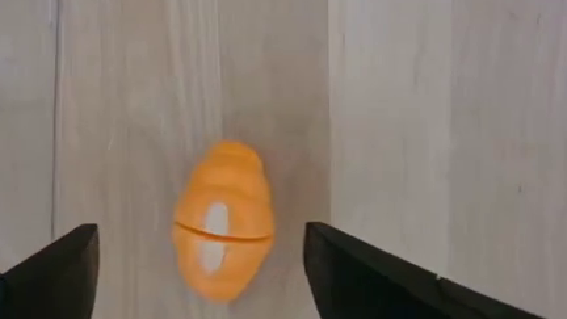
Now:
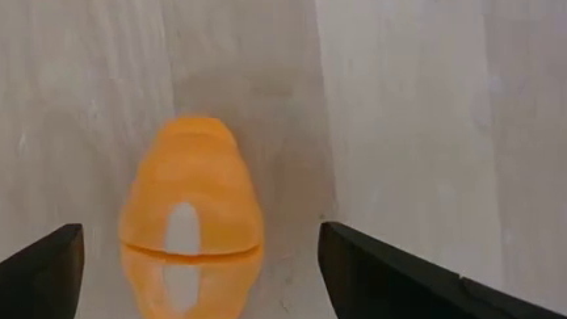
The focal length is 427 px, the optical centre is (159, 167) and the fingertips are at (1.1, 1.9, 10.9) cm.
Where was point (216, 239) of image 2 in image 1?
[239, 227]
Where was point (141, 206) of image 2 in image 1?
[190, 199]
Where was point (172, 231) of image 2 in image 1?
[210, 218]
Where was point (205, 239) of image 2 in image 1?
[231, 226]
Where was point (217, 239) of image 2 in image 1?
[239, 227]
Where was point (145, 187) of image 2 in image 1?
[193, 186]
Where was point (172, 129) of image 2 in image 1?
[217, 149]
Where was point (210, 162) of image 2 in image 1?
[241, 176]
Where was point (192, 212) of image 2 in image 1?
[224, 206]
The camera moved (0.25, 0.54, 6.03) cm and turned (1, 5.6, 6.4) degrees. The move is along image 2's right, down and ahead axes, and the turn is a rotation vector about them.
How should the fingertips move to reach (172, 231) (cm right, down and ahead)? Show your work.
Same point in image 1: (210, 218)
Lens distortion: small, but the point shifts too little to triangulate reliably
Depth by eye: about 11.1 cm
Right of the camera = (x - centre x) * depth / focal length = (172 - 159) * 11.1 / 427 = 0.3 cm
Down from the camera = (y - centre y) * depth / focal length = (231 - 167) * 11.1 / 427 = 1.7 cm
Offset = (right, down, depth) - fingertips = (0.3, 1.7, 11.1) - (1.1, 1.9, 10.9) = (-0.8, -0.2, 0.2) cm
Would the fingertips close on that exact spot? yes
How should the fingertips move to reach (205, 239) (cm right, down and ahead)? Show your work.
Same point in image 1: (231, 226)
Lens distortion: small
Corrected for the turn = (231, 226) rotated by (-1, -5.6, -6.4) degrees = (195, 227)
Parallax in y = 227 - 239 = -12 px
Pixels from centre = 227 - 167 = 60 px
Depth = (focal length * move down - pixels from centre * move ahead) / parallax = (427 * 0.54 - 60 * 6.03) / (-12) = (230.58 - 361.8) / (-12) = -131.22 / (-12) = 10.9 cm
Right of the camera = (x - centre x) * depth / focal length = (205 - 159) * 10.9 / 427 = 1.2 cm
Down from the camera = (y - centre y) * depth / focal length = (239 - 167) * 10.9 / 427 = 1.8 cm
Offset = (right, down, depth) - fingertips = (1.2, 1.8, 10.9) - (1.1, 1.9, 10.9) = (0.1, -0.1, 0.0) cm
Would the fingertips close on that exact spot? yes
